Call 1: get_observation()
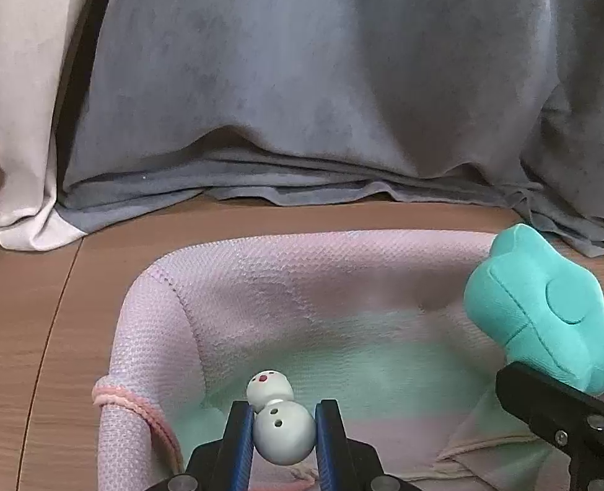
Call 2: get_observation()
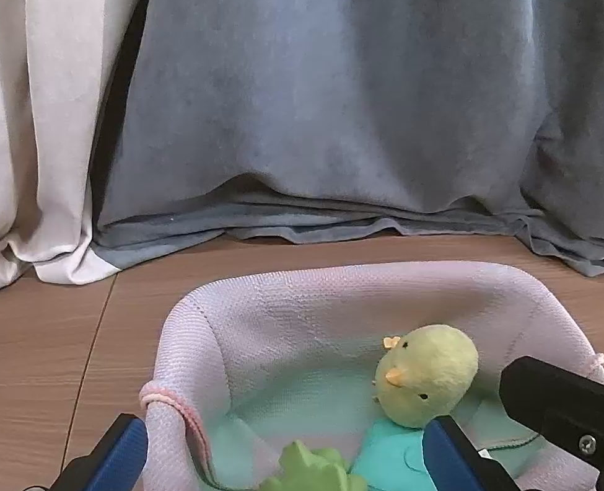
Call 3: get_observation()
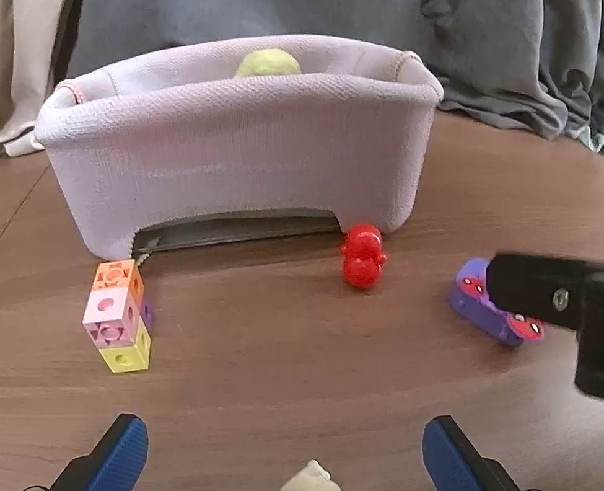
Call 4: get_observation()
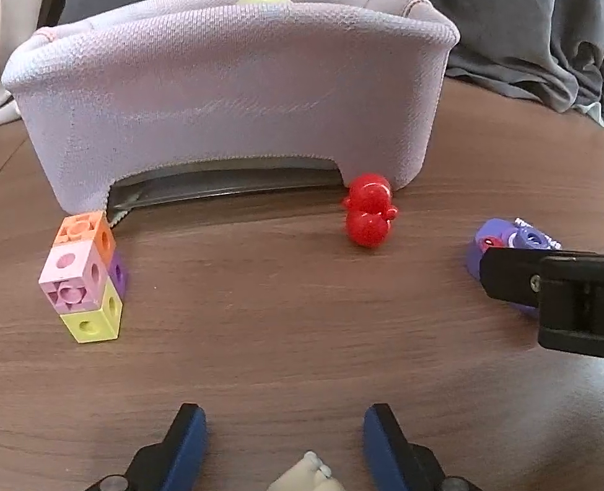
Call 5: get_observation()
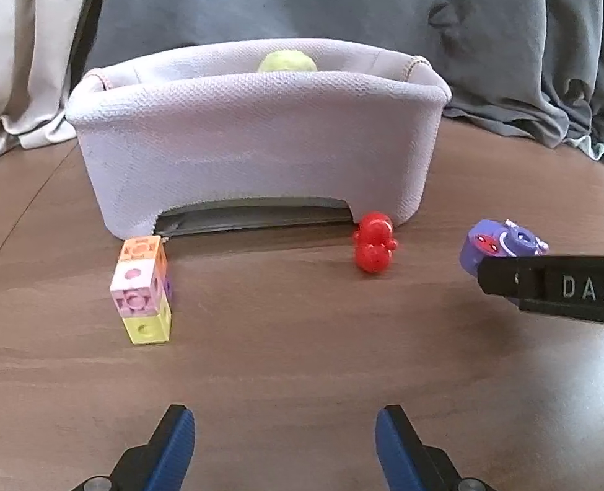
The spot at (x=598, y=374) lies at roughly seventeen centimetres from the camera.
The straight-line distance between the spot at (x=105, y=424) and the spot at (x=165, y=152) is fourteen centimetres.
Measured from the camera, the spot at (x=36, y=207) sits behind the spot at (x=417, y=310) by nine centimetres.
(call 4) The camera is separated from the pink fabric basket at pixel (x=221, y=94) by sixteen centimetres.
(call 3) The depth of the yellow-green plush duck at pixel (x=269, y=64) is twenty-three centimetres.
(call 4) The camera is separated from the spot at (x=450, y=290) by seventeen centimetres.
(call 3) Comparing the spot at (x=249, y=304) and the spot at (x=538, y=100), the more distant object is the spot at (x=538, y=100).
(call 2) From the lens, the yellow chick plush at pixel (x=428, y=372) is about seventeen centimetres away.
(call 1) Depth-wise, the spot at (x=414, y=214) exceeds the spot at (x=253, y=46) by fifteen centimetres.
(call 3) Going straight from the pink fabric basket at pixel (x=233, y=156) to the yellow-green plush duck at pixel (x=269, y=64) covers nine centimetres.
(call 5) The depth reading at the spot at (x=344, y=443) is fourteen centimetres.
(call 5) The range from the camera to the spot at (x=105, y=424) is fourteen centimetres.
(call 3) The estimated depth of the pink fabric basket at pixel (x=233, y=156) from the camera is nineteen centimetres.
